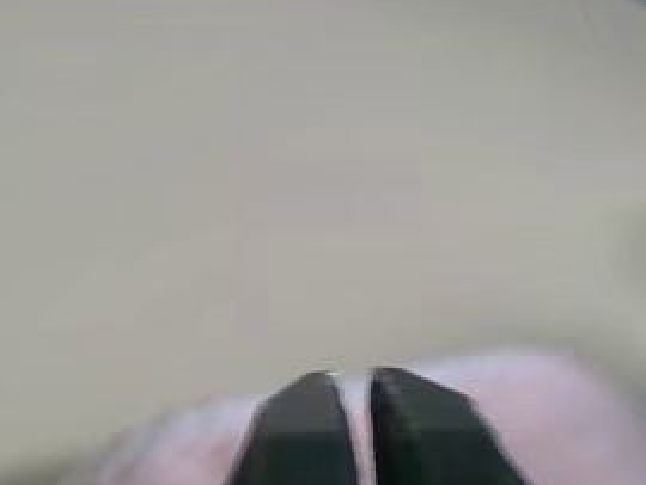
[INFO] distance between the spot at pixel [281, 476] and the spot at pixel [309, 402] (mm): 13
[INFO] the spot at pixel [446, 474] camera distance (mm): 73
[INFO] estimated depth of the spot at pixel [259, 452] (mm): 75
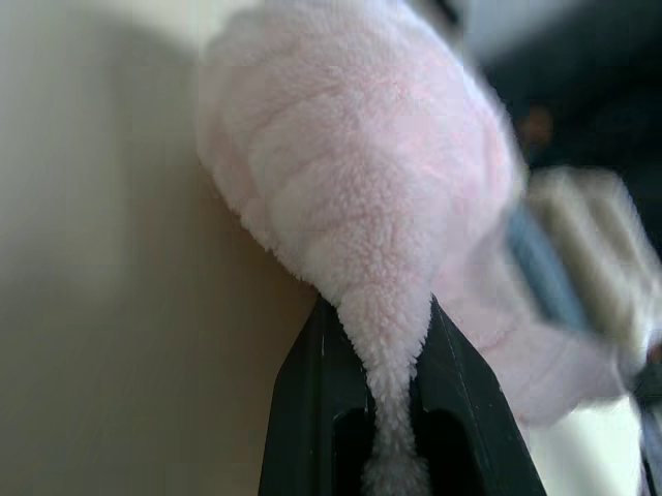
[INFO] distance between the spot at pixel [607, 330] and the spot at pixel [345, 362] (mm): 377
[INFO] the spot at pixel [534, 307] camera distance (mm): 372
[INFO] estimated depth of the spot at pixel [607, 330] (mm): 350
